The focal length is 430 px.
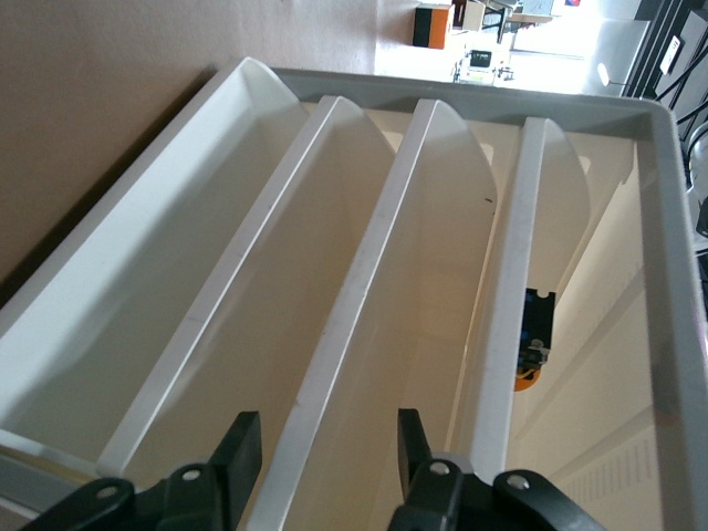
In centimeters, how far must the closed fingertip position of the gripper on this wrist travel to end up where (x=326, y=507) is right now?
4.1

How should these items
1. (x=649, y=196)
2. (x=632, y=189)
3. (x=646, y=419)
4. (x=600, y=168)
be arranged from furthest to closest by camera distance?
1. (x=600, y=168)
2. (x=632, y=189)
3. (x=649, y=196)
4. (x=646, y=419)

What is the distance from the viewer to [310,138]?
0.266m

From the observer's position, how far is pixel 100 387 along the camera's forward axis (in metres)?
0.221

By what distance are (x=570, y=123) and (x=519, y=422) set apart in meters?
0.274

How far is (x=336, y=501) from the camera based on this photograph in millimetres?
192

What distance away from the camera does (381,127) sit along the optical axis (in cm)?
29.6

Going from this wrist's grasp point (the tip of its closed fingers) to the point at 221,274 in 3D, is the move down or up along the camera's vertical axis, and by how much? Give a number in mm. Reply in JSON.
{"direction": "up", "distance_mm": 60}

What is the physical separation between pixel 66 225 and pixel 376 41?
0.547 m

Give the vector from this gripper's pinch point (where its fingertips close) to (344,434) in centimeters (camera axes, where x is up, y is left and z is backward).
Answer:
(-1.1, -0.5, -2.8)

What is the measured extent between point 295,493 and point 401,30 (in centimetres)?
78.5

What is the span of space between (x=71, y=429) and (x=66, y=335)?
0.157 feet

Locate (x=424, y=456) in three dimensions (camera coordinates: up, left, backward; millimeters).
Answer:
(-54, -19, -124)

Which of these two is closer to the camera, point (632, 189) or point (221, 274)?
point (221, 274)

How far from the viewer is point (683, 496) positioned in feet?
0.458

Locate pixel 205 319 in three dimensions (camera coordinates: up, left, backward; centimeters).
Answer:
(-2.2, 6.9, -19.3)

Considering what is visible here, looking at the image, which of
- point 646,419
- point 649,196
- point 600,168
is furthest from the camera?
point 600,168

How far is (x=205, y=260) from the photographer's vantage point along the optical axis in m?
0.286

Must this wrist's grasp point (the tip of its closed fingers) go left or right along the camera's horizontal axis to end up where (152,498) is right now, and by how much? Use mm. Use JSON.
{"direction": "left", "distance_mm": 44}

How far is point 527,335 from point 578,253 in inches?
5.54

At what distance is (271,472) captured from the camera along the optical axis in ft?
0.492

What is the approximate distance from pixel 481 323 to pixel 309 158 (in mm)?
146

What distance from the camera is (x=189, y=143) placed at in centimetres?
25.3

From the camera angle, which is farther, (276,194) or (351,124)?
(351,124)

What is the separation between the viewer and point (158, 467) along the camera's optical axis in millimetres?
174

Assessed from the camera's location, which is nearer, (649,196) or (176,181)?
(649,196)

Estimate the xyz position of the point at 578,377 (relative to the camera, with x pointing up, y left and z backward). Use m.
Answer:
(-0.071, -0.146, -0.283)
